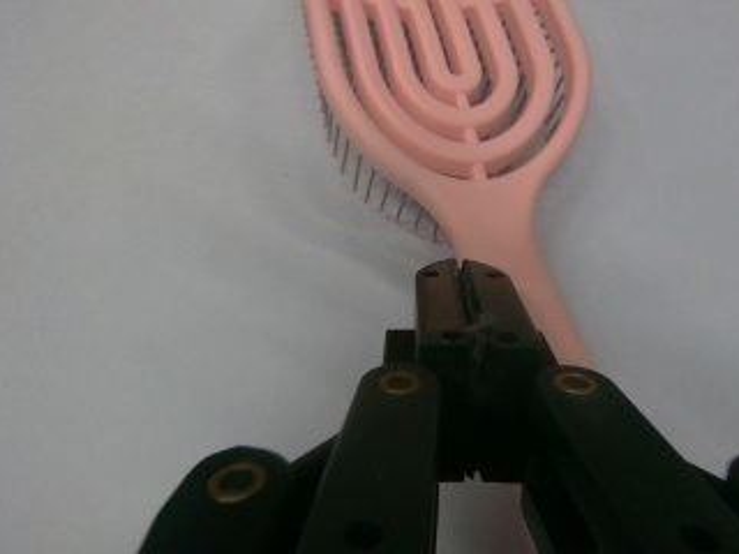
[request] dist the spot at pixel [481, 326] to the pink vented hairbrush at pixel [451, 79]? Measure in centimetres.
[reply] about 6.7 centimeters
[request] What depth would a depth sensor at the camera report for the pink vented hairbrush at pixel [451, 79]? Measure in centimetres.
[reply] about 11.8 centimeters
[request] Compare the depth of the spot at pixel [158, 236] and the spot at pixel [481, 326]. Which is farther?
[reply] the spot at pixel [158, 236]
[request] From the viewpoint of this shot, is the spot at pixel [65, 257] under 30 centimeters away?
[reply] yep
[request] For this image, determine the depth of the spot at pixel [668, 324]. Measure in centimetres.
[reply] about 12.9 centimeters
